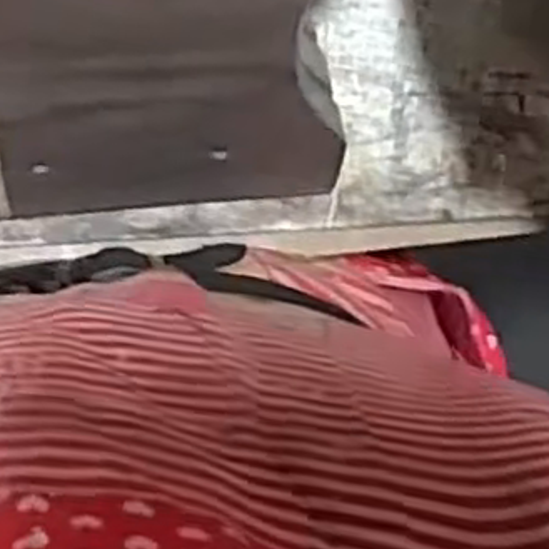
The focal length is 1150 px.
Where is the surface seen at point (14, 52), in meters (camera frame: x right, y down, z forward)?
(-0.079, -0.067, 0.340)

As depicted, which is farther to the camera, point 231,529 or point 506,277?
point 506,277

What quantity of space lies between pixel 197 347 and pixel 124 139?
0.129 metres

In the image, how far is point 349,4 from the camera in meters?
0.442

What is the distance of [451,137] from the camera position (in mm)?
461

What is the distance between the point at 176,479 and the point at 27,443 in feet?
0.092

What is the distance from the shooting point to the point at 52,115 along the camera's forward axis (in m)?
0.370

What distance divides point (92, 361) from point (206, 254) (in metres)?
0.150

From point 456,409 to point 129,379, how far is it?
8.0 centimetres

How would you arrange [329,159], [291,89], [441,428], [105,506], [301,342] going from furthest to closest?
1. [329,159]
2. [291,89]
3. [301,342]
4. [441,428]
5. [105,506]

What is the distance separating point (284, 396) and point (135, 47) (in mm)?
132

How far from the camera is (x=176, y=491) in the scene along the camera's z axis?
0.682 feet

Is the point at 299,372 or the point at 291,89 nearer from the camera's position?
the point at 299,372

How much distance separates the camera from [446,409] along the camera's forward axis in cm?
28.0

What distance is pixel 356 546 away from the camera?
22.6cm

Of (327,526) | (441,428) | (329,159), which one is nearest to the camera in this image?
(327,526)

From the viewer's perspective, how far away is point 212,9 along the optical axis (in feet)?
1.111

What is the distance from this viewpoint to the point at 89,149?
394 mm

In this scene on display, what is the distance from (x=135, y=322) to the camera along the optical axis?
285mm

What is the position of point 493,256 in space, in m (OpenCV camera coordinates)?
(0.162, -0.015, 0.884)

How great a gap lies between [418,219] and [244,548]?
0.920 feet

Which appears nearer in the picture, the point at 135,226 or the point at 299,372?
the point at 299,372

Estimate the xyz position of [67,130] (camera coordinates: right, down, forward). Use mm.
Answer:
(-70, -48, 382)
